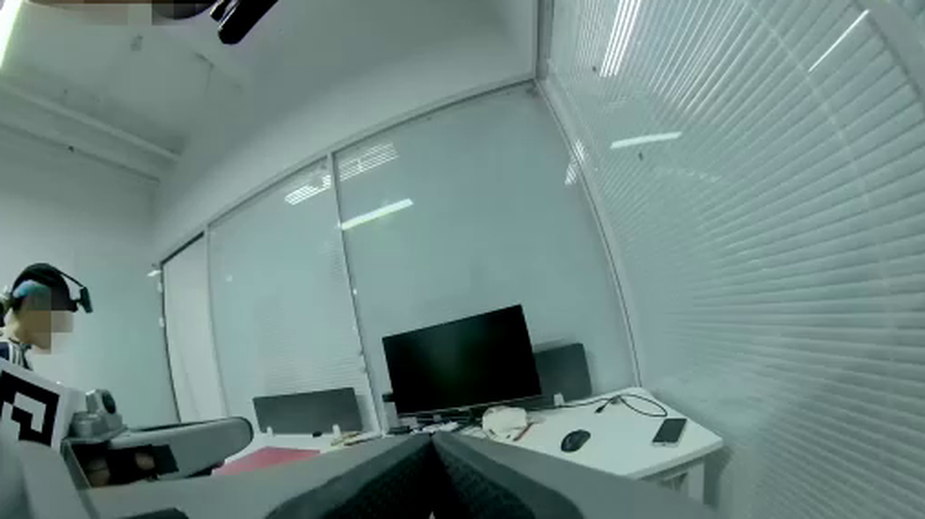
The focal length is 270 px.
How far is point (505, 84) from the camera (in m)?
1.29
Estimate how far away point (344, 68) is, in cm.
162.0
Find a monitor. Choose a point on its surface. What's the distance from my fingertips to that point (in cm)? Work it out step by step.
Where the fingertips would meet: pixel (414, 425), depth ≈ 10.7 cm
Monitor: pixel (459, 362), depth ≈ 108.6 cm
Ahead = object depth - fingertip depth = 108.6 - 10.7 = 97.9 cm
Right of the fingertips ≈ 12.2 cm
Down from the fingertips ≈ 21.6 cm
Straight-line distance = sqrt(ahead^2 + right^2 + down^2) = sqrt(97.9^2 + 12.2^2 + 21.6^2) = 101.0 cm
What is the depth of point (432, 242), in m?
1.35
